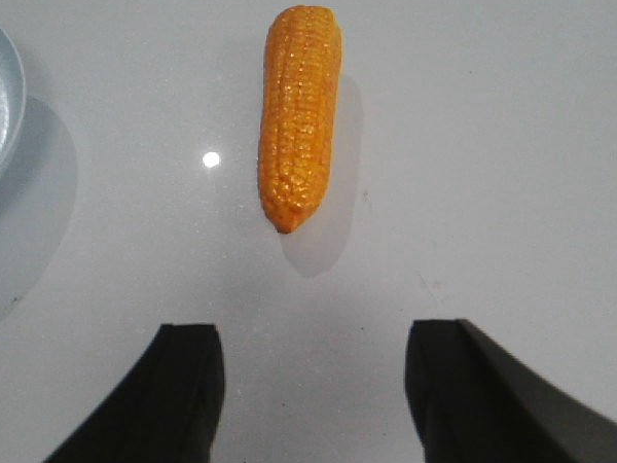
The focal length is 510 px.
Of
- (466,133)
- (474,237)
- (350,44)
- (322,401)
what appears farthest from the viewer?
(350,44)

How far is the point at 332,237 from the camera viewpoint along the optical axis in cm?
28.1

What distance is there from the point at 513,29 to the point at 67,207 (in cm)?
29.8

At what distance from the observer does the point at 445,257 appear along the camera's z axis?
27.2 cm

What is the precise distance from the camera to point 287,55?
0.895 feet

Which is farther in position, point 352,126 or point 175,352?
point 352,126

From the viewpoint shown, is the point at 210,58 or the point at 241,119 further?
the point at 210,58

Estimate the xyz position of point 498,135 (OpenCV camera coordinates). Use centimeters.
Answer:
(11.1, -5.6, 29.8)

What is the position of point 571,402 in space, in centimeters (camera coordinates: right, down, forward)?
(4.0, 2.6, 7.9)

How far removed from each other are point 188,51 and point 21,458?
0.254m

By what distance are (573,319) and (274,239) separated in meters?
0.158

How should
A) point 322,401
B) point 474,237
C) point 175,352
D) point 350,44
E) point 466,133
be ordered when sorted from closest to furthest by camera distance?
1. point 175,352
2. point 322,401
3. point 474,237
4. point 466,133
5. point 350,44

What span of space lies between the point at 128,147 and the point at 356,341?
18.1cm

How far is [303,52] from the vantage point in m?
0.272

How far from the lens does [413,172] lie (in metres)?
0.293

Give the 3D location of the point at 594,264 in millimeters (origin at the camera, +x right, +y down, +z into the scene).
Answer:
(148, 17, 266)

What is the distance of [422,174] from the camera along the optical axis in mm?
292

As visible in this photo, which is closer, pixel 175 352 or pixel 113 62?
pixel 175 352

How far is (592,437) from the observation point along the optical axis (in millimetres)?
71

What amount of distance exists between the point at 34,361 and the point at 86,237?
0.071 m

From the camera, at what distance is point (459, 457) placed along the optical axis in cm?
7.9

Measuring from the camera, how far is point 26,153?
31.4 centimetres

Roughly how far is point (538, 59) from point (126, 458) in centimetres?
32.8
